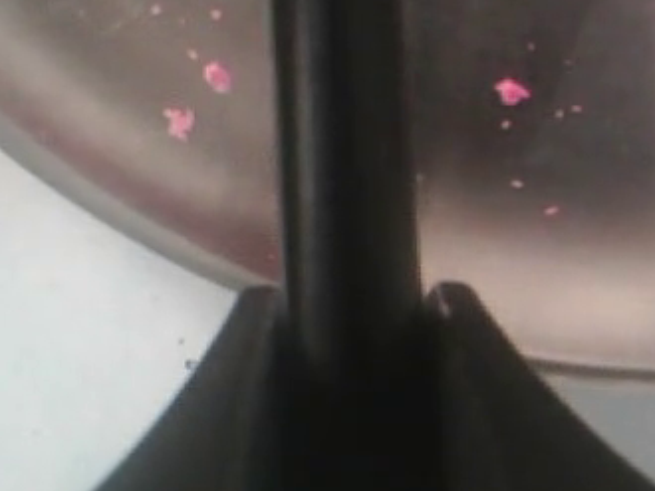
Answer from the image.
What depth would a depth sensor at the camera report for the spot at pixel (x=376, y=227)?
A. 226 mm B. 104 mm C. 48 mm D. 22 mm
B. 104 mm

Compare the depth of the spot at pixel (x=497, y=380) and the spot at pixel (x=253, y=130). Which is farther?
A. the spot at pixel (x=253, y=130) B. the spot at pixel (x=497, y=380)
A. the spot at pixel (x=253, y=130)

Need to know if the spot at pixel (x=102, y=374) is further from the camera than the spot at pixel (x=461, y=92).
A. Yes B. No
A. Yes

distance from the spot at pixel (x=102, y=374) to the spot at pixel (x=461, y=92)?
A. 79 mm B. 142 mm
A. 79 mm

How far apart are the spot at pixel (x=376, y=227) and the spot at pixel (x=497, y=380) in real space, point to point?
A. 11 mm B. 22 mm
B. 22 mm

Tell me if the spot at pixel (x=219, y=84) is beyond 300 mm from the camera.
A. No B. Yes
A. No

Can you tell how far the spot at pixel (x=614, y=241) is from the camera?
A. 607 mm B. 278 mm C. 127 mm D. 1323 mm
C. 127 mm

Give me the direct distance from the spot at pixel (x=253, y=130) to the spot at pixel (x=219, y=84).
8 mm

